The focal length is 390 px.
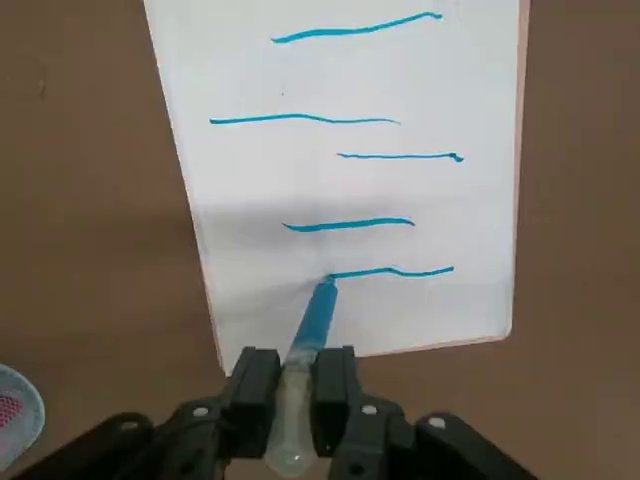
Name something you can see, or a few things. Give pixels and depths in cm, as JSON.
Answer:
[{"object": "white paper", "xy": [400, 190], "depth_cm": 25.8}, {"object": "blue pen", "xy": [314, 321], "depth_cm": 19.3}]

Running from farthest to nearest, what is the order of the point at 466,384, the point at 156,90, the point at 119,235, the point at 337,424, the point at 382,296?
1. the point at 466,384
2. the point at 382,296
3. the point at 119,235
4. the point at 156,90
5. the point at 337,424

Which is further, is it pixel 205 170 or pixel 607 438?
pixel 607 438

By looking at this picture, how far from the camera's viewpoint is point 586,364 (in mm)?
314

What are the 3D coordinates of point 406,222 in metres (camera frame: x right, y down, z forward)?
(0.057, -0.015, 0.265)

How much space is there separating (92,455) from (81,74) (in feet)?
0.723

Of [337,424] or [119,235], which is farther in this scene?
[119,235]

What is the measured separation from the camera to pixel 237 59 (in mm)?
228

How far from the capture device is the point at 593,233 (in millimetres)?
283

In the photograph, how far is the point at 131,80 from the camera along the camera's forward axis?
0.226 meters

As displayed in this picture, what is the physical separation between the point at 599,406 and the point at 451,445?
0.329 m

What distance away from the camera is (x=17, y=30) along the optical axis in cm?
21.5

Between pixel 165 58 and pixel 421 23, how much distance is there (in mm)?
154

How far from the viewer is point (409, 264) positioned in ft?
0.897

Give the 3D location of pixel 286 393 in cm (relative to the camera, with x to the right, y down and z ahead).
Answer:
(-1.2, 4.9, 12.8)

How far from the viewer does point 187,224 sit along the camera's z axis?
252 mm

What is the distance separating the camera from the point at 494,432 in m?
0.324

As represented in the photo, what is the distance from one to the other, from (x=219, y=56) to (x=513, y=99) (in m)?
0.187
